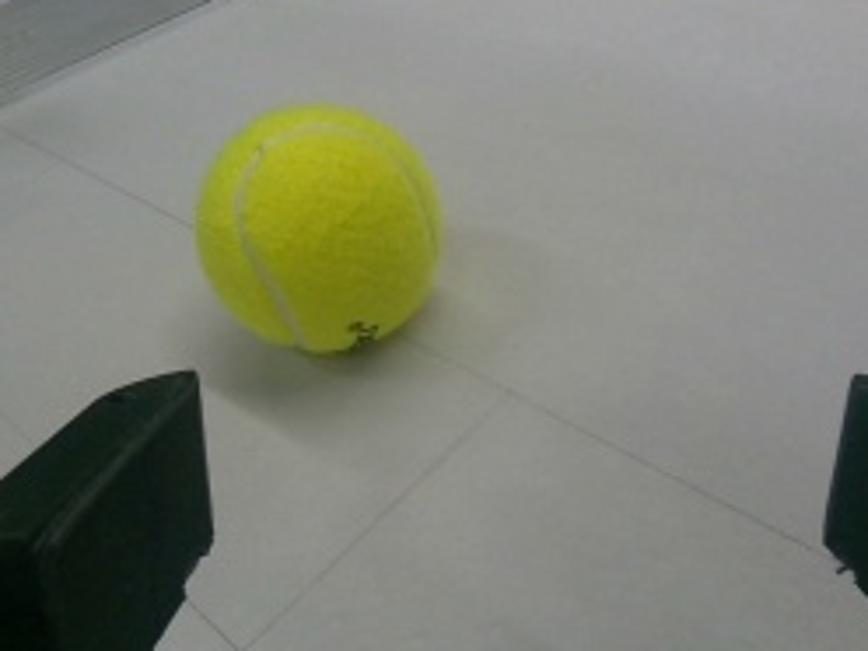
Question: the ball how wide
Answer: 6.2 centimeters

